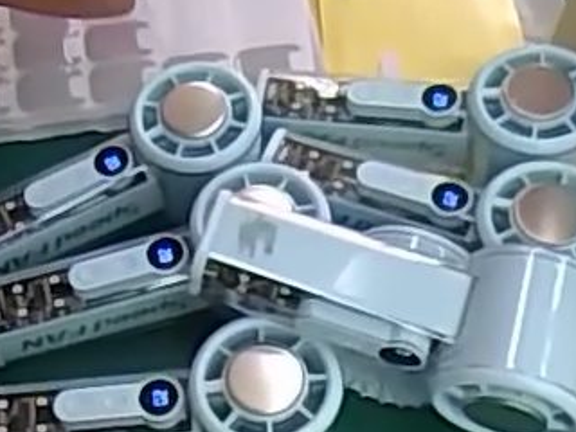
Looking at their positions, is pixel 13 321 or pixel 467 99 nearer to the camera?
pixel 13 321

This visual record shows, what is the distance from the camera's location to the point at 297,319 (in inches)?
16.58

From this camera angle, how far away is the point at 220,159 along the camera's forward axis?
1.586 ft

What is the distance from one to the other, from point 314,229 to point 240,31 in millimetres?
182

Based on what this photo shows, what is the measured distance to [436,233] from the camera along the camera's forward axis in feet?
1.60

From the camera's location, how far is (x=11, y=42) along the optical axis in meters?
0.57

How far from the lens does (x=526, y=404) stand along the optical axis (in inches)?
15.82

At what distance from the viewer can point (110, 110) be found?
548 millimetres

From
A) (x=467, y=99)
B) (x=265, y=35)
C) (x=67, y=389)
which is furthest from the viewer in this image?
(x=265, y=35)

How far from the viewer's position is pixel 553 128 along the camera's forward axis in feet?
1.62

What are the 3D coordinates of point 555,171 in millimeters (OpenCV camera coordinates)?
(110, -18, 485)

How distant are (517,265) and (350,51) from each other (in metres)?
0.21

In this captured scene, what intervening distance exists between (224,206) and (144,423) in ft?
0.29

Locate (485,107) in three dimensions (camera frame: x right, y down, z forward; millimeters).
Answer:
(85, -47, 508)

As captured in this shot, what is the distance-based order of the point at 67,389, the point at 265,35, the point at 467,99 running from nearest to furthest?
the point at 67,389 < the point at 467,99 < the point at 265,35

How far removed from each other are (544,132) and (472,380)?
0.14m

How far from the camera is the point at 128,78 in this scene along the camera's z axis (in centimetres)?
55.8

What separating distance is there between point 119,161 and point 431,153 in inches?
5.66

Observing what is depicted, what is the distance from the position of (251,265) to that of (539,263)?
0.339 feet

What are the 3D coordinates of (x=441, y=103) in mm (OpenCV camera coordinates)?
(68, -50, 516)

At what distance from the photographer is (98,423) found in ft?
1.40

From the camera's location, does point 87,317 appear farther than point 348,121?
No
